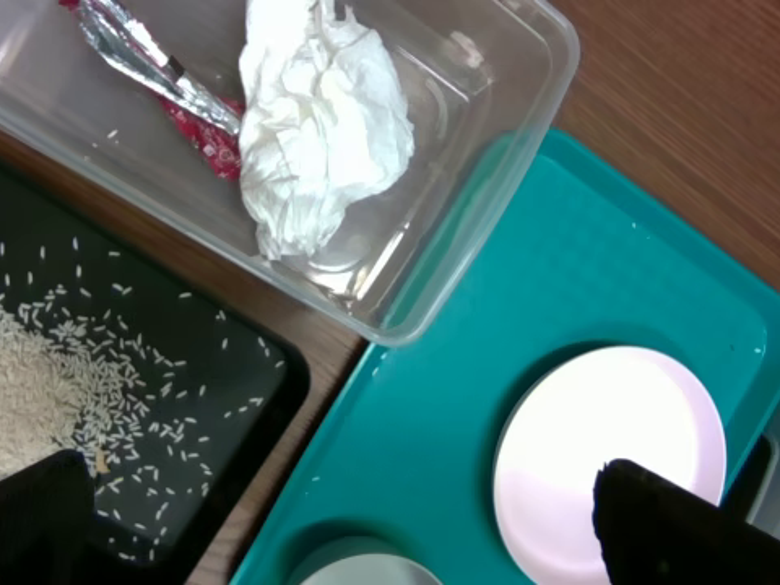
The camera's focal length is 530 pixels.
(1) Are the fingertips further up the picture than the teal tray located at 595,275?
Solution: no
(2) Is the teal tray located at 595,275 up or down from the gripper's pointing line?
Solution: down
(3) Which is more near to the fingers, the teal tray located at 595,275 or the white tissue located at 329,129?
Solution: white tissue
